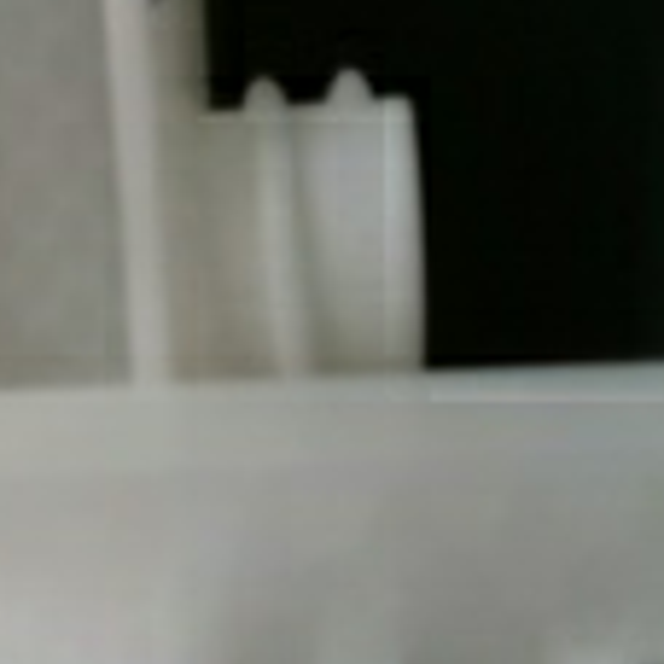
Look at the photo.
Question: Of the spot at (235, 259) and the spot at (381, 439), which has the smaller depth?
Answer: the spot at (381, 439)

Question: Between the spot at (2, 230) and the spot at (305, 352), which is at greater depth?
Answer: the spot at (2, 230)

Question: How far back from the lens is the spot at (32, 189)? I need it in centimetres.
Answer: 13.0cm

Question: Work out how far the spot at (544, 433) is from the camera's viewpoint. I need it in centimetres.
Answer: 7.3cm

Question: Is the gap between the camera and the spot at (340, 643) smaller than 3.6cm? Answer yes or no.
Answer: no

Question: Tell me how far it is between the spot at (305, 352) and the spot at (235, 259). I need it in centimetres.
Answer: 0.9cm

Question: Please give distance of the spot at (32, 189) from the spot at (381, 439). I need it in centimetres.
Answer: 7.6cm

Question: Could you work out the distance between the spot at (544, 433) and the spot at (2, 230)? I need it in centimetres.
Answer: 8.7cm

